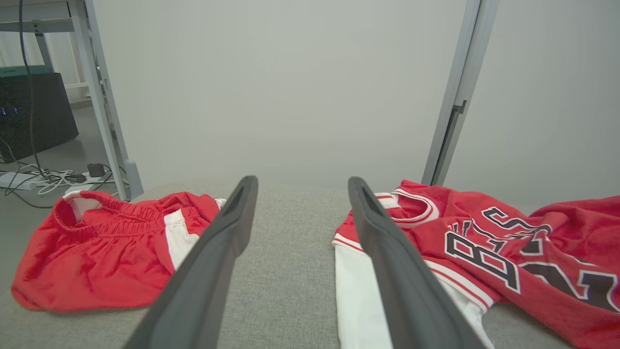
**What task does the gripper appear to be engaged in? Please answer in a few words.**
Handling or sorting clothing

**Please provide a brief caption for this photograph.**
Red garments before a robotic gripper

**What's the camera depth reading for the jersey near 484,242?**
I'd say 255 millimeters.

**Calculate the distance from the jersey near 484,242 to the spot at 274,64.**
Best guess: 585 millimeters.

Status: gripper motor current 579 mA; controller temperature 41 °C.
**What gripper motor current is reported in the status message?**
The reported gripper motor current is 579 mA.

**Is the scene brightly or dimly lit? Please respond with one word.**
Brightly

